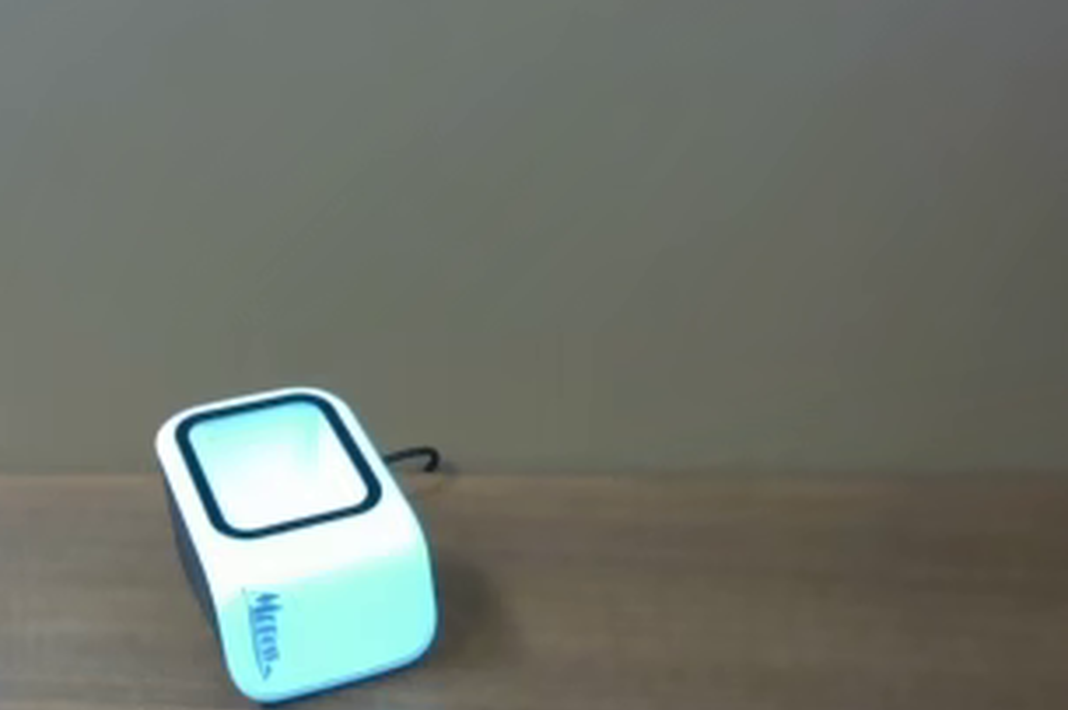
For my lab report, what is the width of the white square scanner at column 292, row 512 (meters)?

0.092 m

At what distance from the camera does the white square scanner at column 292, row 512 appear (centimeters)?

45.5 cm

